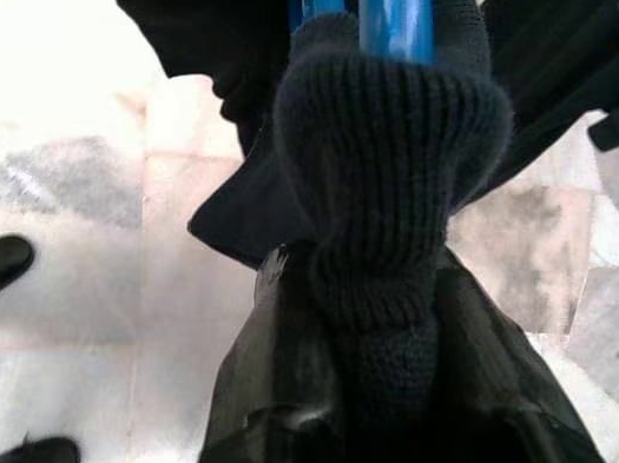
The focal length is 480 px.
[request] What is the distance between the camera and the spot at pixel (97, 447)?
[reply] 25.0 in
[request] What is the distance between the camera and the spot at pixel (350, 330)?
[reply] 2.5 in
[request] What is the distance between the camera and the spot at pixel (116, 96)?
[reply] 29.1 in
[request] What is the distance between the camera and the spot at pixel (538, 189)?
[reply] 38.7 in
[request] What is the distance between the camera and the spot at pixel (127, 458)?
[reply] 25.3 in
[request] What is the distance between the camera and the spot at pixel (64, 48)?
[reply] 28.7 in
